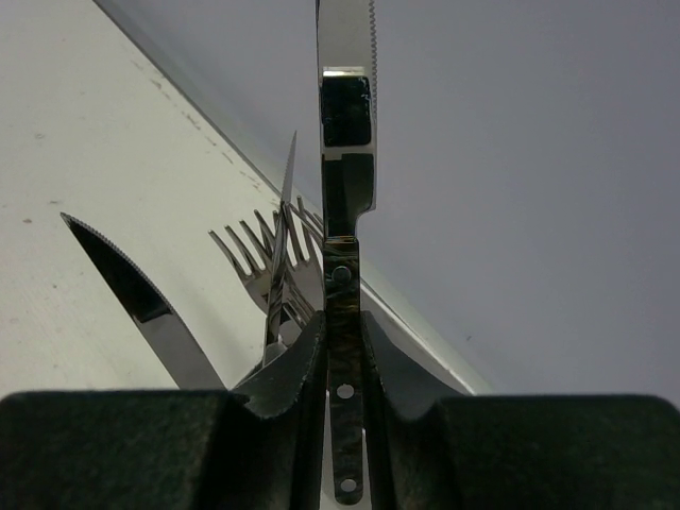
- For the knife, what's the left/right correction for the gripper?
A. 3.4 inches to the left
B. 3.4 inches to the right
- A
- How far is the knife beyond where the jaws currently end, along the gripper axis?
- 0.6 inches
